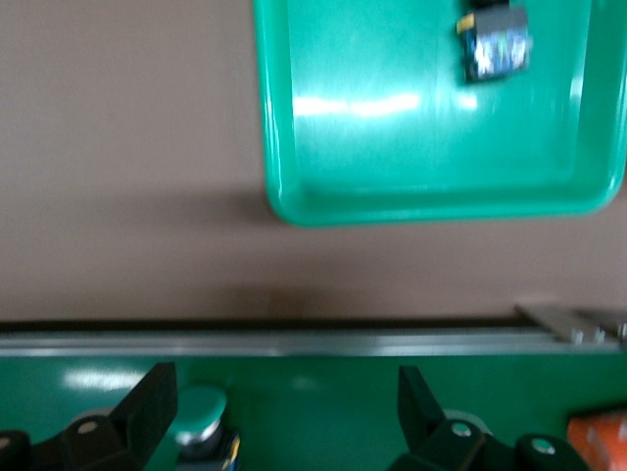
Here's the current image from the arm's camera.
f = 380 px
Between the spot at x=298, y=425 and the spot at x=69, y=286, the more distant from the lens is the spot at x=69, y=286.
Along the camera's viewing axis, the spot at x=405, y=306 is 31 cm out.
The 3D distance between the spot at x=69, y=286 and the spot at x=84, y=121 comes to 14 cm.
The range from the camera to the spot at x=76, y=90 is 28 cm.
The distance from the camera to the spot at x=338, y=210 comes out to 28 cm.
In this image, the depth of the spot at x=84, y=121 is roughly 29 cm.
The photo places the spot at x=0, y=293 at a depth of 32 cm.
